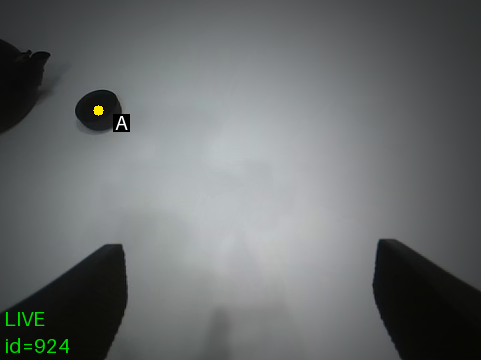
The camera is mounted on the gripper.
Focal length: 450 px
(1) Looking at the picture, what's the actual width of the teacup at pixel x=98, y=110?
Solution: Around 0.04m.
